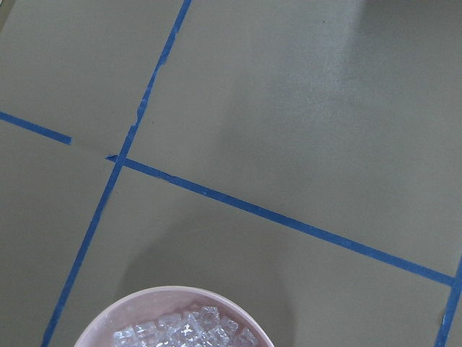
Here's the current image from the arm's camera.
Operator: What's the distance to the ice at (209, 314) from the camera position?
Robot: approximately 34.3 cm
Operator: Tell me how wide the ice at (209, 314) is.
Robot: approximately 2.1 cm
